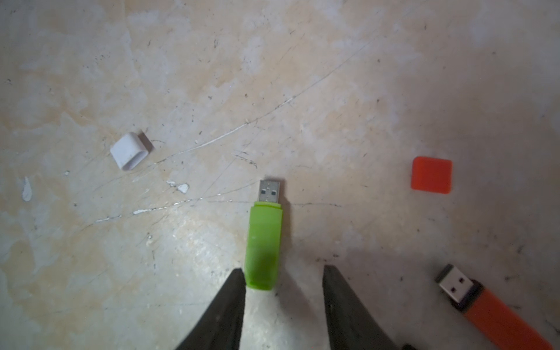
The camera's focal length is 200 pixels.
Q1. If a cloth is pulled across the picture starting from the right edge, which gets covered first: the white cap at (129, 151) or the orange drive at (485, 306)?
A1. the orange drive

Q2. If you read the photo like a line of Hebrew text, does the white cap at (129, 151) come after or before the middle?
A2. after

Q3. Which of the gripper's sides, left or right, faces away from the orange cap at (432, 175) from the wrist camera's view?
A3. left

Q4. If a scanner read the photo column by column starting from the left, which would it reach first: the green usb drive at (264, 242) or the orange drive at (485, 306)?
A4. the green usb drive

